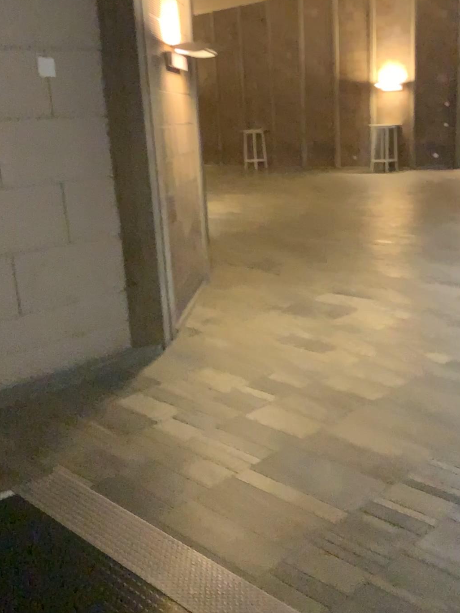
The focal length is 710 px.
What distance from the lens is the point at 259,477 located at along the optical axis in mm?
3276

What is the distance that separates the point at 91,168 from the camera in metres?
4.75

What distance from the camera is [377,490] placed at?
3.09 m

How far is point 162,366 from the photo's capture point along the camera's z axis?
4764 mm

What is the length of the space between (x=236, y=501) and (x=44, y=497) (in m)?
0.86

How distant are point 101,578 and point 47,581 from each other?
19cm

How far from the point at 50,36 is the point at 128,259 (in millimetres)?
1507

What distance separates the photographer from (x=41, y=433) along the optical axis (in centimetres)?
390

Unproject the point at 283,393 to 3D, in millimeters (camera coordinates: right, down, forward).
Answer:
(315, 515, 4215)

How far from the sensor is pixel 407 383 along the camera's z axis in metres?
4.24

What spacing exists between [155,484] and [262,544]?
27.6 inches

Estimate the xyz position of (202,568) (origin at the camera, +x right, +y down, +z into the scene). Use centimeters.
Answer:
(-10, 96, 262)

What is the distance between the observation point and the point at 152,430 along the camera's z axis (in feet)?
12.6

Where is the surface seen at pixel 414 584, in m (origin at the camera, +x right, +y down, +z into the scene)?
(0.64, 0.97, 2.46)

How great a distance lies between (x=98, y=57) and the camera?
4.66 m

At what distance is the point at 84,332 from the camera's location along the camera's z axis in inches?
194
